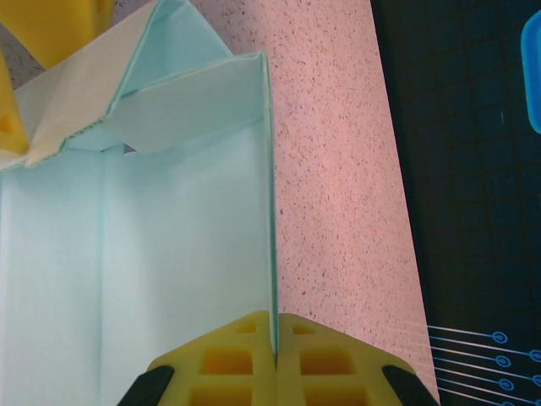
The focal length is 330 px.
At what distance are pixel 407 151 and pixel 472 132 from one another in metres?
0.08

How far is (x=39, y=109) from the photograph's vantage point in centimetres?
9.5

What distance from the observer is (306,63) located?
30.1 centimetres

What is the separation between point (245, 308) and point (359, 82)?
0.33 metres

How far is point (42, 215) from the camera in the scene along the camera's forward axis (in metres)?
0.14

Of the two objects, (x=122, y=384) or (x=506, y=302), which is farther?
(x=506, y=302)

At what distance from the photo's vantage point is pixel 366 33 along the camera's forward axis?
39.8 cm

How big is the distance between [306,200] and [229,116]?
173 millimetres

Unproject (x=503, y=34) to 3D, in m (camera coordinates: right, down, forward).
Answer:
(0.259, -0.193, 0.367)

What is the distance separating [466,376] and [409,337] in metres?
0.15

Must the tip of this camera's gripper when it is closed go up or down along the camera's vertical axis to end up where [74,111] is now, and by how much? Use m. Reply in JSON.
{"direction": "up", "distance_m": 0.059}

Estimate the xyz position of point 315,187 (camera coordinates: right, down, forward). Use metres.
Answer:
(0.040, -0.017, 0.298)

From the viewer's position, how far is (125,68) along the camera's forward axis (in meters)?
0.08

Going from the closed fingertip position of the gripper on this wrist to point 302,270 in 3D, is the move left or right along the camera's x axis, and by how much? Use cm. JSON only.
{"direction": "right", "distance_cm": 2.4}

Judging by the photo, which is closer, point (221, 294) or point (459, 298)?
point (221, 294)

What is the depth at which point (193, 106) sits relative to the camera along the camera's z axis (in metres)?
0.12

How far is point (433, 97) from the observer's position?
16.82 inches

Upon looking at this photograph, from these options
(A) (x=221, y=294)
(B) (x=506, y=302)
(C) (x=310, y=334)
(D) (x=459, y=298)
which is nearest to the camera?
(C) (x=310, y=334)

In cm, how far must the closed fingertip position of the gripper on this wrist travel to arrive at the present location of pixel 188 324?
6.4

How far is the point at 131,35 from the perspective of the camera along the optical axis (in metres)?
0.08

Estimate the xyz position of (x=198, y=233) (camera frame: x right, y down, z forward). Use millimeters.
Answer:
(-32, 11, 143)

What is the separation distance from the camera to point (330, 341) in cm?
7.2

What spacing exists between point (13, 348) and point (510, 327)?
53.3 centimetres

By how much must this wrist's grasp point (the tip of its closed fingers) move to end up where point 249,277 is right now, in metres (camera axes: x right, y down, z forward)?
(-0.010, -0.007, 0.036)

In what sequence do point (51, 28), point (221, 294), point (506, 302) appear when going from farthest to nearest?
point (506, 302), point (221, 294), point (51, 28)

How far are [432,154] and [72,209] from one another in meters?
0.43

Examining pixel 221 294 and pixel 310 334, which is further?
pixel 221 294
